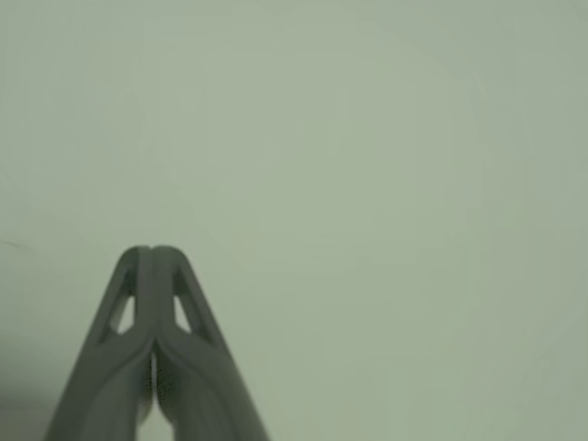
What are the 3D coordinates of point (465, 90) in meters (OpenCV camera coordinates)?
(0.155, -0.122, 0.535)

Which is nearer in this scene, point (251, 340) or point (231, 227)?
point (231, 227)

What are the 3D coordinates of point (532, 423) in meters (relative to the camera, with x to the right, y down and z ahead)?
(0.312, 0.272, 0.819)

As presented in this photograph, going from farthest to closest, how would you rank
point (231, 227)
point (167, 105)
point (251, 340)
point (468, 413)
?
1. point (468, 413)
2. point (251, 340)
3. point (231, 227)
4. point (167, 105)

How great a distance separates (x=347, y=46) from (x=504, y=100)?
0.509 feet

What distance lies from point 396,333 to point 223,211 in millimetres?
276

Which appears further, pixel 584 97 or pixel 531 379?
pixel 531 379

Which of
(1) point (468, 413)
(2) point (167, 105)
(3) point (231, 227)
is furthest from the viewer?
(1) point (468, 413)

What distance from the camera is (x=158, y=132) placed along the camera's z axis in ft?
1.730

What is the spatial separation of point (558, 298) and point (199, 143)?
17.58 inches

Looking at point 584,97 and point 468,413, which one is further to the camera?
point 468,413

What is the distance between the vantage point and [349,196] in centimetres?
59.6

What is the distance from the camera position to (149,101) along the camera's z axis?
50.6 cm

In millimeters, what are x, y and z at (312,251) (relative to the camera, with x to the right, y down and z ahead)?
(19, 35, 637)

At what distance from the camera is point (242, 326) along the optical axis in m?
0.697

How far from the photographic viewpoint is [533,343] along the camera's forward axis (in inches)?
28.69

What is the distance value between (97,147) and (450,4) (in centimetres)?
35.4

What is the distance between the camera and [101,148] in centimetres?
53.0

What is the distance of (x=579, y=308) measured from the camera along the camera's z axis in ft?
2.289

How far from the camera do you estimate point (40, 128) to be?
1.663 feet

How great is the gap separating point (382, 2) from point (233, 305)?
15.11 inches

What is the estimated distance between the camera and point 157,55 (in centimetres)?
48.1

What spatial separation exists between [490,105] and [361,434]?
20.37 inches
